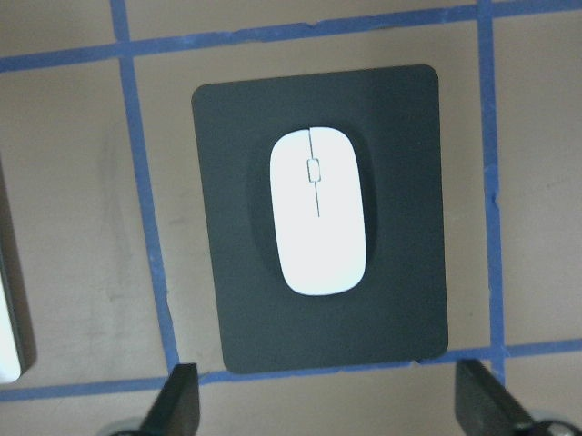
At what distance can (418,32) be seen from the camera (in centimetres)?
27.6

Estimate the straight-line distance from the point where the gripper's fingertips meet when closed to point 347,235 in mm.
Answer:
132

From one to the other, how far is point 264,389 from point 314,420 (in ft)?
0.15

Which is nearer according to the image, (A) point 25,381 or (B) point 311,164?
(B) point 311,164

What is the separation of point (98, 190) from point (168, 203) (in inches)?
1.93

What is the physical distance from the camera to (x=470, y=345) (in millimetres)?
308

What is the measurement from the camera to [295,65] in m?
0.28

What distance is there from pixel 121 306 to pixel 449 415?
25.6 centimetres

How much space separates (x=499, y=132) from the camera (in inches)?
11.22

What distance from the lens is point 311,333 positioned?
307mm

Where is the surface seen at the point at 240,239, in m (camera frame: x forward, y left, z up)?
(0.298, 0.037, -0.015)

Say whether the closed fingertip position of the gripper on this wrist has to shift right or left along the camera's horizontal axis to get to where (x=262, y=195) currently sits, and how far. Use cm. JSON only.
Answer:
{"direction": "left", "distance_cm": 3.3}

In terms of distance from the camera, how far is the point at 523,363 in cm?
31.0

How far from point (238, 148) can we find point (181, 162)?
4.1 cm

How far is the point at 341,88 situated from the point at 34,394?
12.53 inches

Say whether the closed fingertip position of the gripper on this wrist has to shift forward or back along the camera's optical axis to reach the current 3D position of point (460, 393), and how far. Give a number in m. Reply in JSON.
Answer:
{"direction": "back", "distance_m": 0.019}

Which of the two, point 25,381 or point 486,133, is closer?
point 486,133

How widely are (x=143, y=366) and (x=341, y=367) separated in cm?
14.7

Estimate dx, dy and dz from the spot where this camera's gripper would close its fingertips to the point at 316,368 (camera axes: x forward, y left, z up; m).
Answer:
(0.151, -0.005, -0.053)

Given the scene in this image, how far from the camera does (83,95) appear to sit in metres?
0.28

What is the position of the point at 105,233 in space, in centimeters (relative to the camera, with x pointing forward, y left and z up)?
(29.8, 13.2, -1.1)

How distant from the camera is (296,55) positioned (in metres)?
0.28

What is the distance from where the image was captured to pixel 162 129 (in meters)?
0.29

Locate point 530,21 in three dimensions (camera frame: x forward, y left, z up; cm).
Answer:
(27.4, -15.5, 12.8)

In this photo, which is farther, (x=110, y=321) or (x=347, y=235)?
(x=110, y=321)
